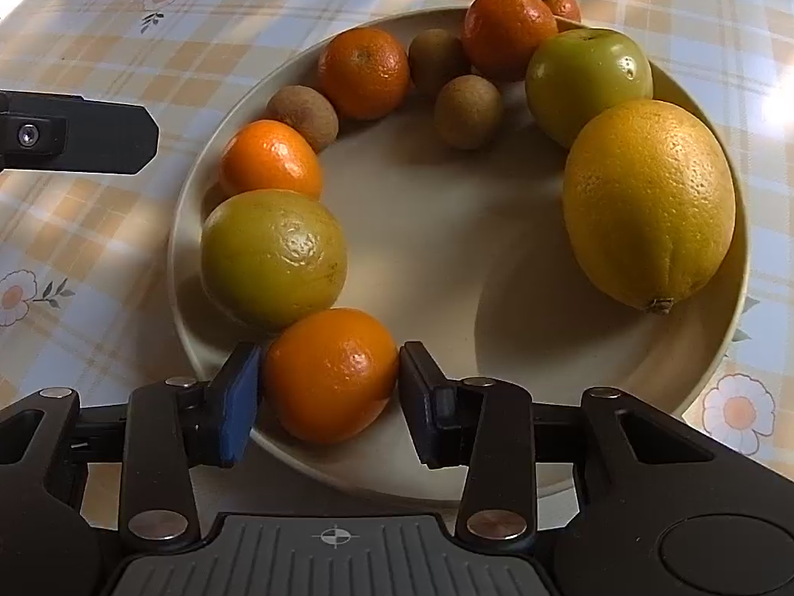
1. After a 180-degree roll of the camera about its lens axis, is the orange @ <331, 369> pictured to the right or left of the lemon @ <648, 174>?
Right.
2. In standard image coordinates, is the x value of the lemon @ <648, 174> less than half the image width?
No.
